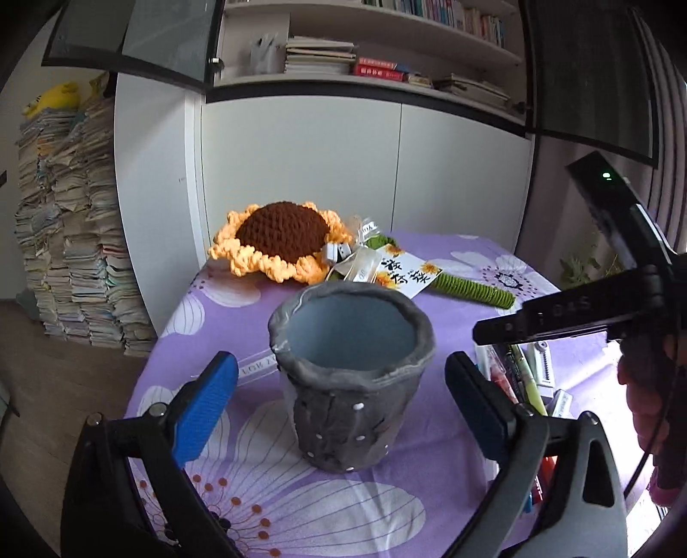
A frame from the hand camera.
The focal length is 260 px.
Between point <457, 392> and point <327, 138>, the nearer to the camera turns out to be point <457, 392>.
Measured from the camera, point <338, 380> is 8 cm away.
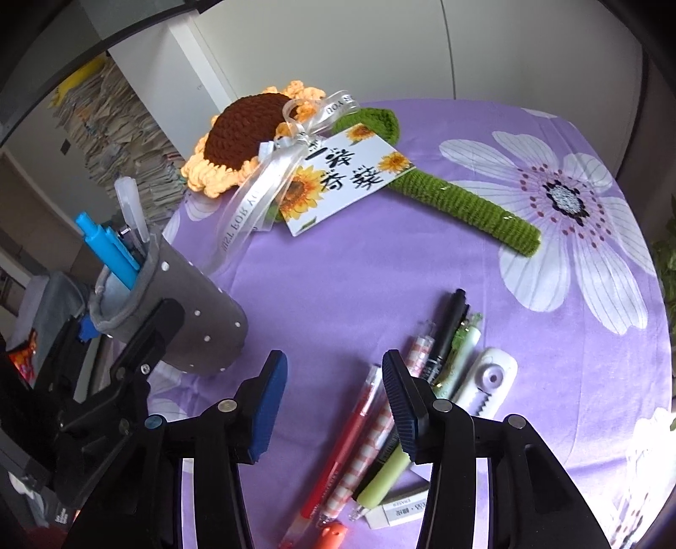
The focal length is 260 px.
Between point <209, 430> and point <235, 262>, the nearer to the camera turns out to be point <209, 430>.
Measured from the camera, point <167, 308> is 11 cm away.
